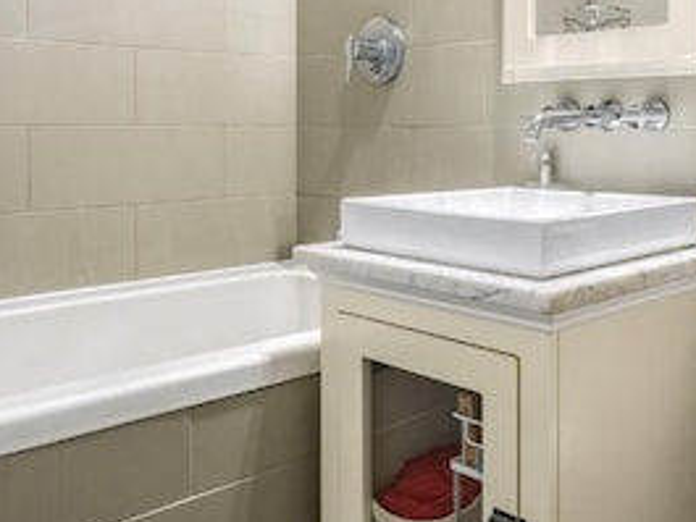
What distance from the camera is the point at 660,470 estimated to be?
4.72 ft

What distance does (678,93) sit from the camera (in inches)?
63.6

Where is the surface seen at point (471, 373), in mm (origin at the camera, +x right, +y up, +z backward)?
(203, -179, -1365)

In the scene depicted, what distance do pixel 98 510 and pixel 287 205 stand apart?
131 cm

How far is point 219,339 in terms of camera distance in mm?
2528

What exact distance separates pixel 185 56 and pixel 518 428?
1.56 meters

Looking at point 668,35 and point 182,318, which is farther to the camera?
point 182,318

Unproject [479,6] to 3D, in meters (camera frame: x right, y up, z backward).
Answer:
(0.32, 0.62, -2.01)

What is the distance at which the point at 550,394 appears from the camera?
125cm

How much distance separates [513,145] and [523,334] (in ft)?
2.65

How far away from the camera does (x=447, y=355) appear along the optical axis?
140 centimetres

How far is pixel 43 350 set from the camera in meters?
2.24

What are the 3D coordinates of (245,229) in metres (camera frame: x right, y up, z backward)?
(-0.30, 0.10, -2.60)

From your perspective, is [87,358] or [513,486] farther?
[87,358]

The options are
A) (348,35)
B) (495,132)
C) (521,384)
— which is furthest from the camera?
(348,35)

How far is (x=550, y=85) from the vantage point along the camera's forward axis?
186cm

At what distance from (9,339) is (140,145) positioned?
59 centimetres

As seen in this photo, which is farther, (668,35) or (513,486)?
(668,35)

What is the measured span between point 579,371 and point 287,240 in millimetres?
1545

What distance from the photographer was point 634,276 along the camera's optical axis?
4.28 feet

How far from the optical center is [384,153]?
2.34 m

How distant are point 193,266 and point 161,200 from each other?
8.4 inches

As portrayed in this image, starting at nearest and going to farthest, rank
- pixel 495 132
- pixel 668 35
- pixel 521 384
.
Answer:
pixel 521 384 < pixel 668 35 < pixel 495 132
